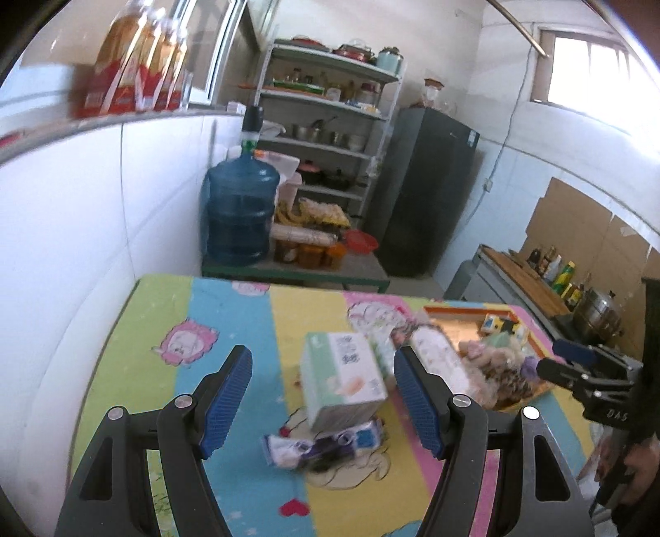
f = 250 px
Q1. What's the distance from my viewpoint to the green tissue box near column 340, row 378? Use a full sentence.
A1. The estimated depth of the green tissue box near column 340, row 378 from the camera is 22.9 centimeters.

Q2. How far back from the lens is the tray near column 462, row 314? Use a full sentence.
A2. The tray near column 462, row 314 has a depth from the camera of 46.0 centimeters.

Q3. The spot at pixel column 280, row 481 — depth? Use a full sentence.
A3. The range from the camera to the spot at pixel column 280, row 481 is 18.5 centimeters.

